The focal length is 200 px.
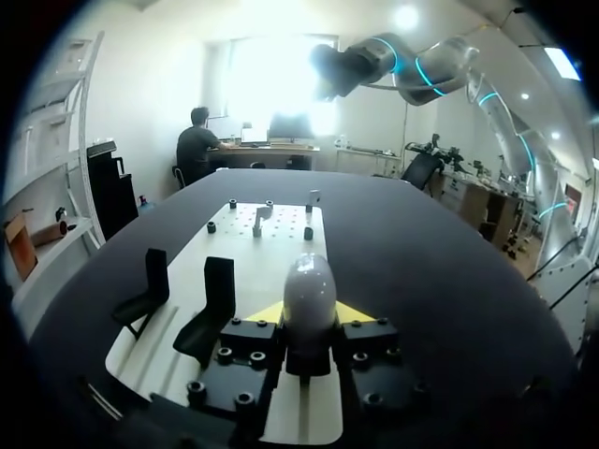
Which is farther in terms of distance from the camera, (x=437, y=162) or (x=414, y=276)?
(x=437, y=162)

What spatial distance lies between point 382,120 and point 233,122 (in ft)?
6.938

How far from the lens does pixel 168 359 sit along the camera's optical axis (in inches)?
3.09

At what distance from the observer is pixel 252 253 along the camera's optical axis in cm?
19.5

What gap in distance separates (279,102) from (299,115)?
53.5 cm

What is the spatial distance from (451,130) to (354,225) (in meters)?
3.329

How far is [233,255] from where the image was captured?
0.613 feet

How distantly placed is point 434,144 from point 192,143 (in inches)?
99.11

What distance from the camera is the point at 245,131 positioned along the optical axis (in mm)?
2222

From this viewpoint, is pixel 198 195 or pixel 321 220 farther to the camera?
pixel 198 195

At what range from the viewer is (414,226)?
0.956ft

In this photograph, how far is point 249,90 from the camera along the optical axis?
7.627 feet

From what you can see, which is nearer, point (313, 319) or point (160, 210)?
point (313, 319)

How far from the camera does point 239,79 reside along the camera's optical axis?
2.232 m

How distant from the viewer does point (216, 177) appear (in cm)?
53.9

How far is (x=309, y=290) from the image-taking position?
7.7 cm

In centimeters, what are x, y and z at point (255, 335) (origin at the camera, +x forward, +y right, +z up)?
(6.8, -2.1, -4.2)

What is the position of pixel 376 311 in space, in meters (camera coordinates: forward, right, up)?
(0.139, 0.054, -0.065)

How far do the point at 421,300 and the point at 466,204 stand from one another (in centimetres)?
166.6

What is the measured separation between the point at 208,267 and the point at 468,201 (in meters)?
1.810

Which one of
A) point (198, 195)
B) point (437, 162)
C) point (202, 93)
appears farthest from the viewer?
point (202, 93)

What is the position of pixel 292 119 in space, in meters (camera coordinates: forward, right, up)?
(2.221, -0.202, 1.390)

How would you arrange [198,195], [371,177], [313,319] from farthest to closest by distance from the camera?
[371,177]
[198,195]
[313,319]
